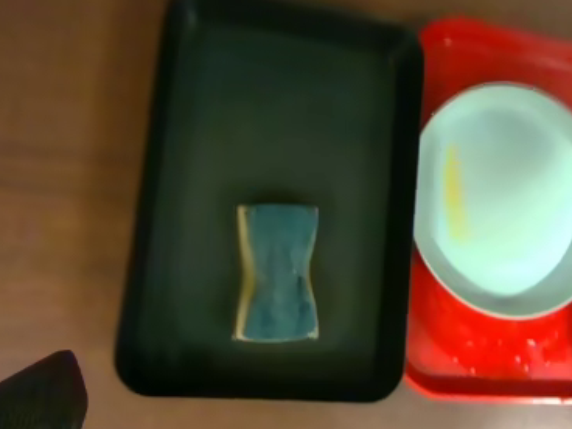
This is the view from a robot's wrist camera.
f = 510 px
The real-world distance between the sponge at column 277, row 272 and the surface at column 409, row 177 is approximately 12 cm.
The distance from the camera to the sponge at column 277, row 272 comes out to 34 cm.
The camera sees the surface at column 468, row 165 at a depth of 40 cm.
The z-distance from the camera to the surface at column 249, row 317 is 34 cm.
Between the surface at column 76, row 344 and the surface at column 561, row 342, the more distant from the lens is the surface at column 561, row 342.
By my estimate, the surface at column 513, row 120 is 41 cm from the camera.
